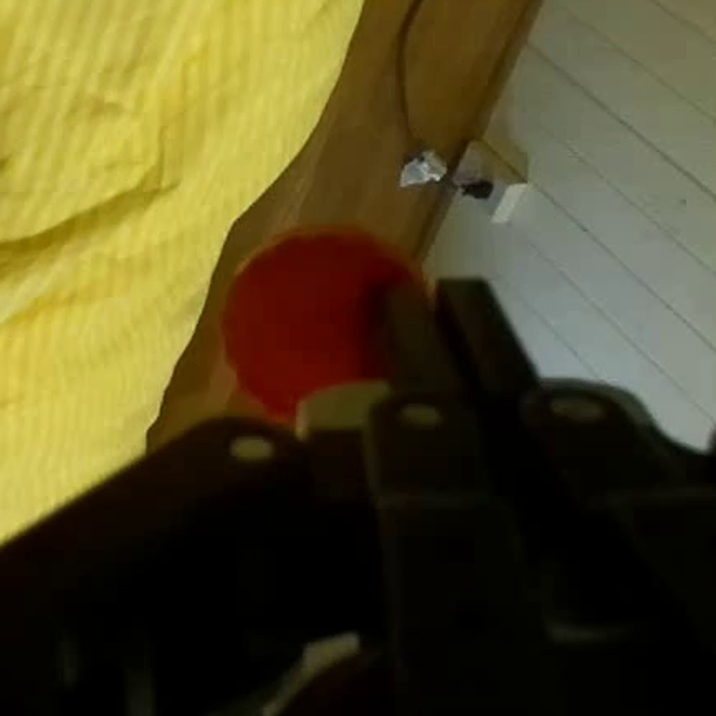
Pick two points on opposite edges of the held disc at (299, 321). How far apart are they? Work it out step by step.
Actual size: about 3.0 cm
Edges: (225, 354), (416, 271)
Size in pixels = sqrt((416 - 225)^2 + (354 - 271)^2) = 208 px
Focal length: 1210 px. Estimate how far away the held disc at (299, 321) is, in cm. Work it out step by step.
Depth = focal length * actual size / size in pixels = 1210 * 3.0 / 208 = 17.5 cm
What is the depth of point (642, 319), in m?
1.658
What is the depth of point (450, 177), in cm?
191.1
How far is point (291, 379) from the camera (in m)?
0.169
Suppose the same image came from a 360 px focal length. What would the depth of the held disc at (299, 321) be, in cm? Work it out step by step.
Depth = focal length * actual size / size in pixels = 360 * 3.0 / 208 = 5.2 cm
